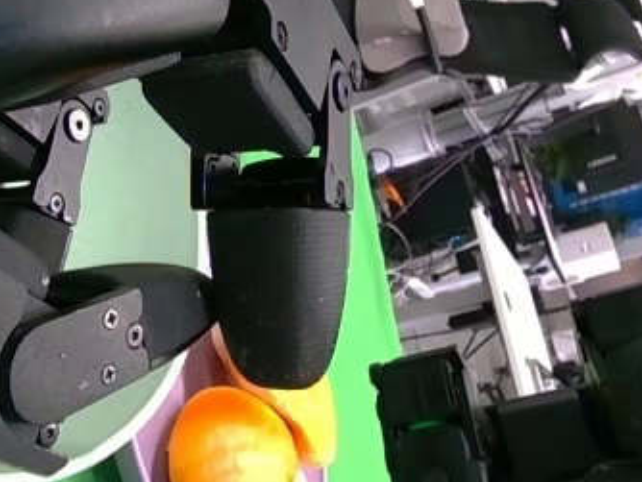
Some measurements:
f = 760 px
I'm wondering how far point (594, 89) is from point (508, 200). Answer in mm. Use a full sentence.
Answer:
distance from point (508, 200) to point (594, 89) is roughly 966 mm
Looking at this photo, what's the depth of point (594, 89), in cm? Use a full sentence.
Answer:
Point (594, 89) sits 246.8 cm from the camera.
